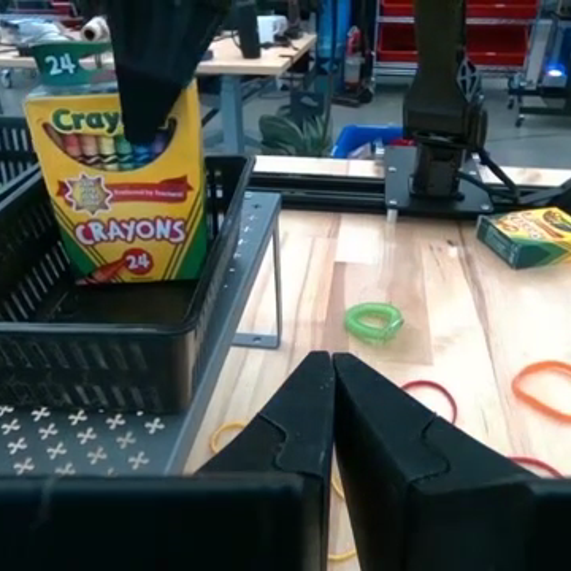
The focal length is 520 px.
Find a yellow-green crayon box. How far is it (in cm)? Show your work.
Location: (126, 189)
Endpoints: (110, 72), (121, 281)
Apparent span = sqrt((121 - 110)^2 + (281 - 72)^2) = 209 px
True span: about 10.0 cm
Depth = focal length * true span / apparent span = 520 * 10.0 / 209 = 24.9 cm
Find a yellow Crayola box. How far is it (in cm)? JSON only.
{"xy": [538, 237], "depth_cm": 53.1}
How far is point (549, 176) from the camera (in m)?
0.710
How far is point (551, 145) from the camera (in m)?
3.146
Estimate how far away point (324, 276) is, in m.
0.527
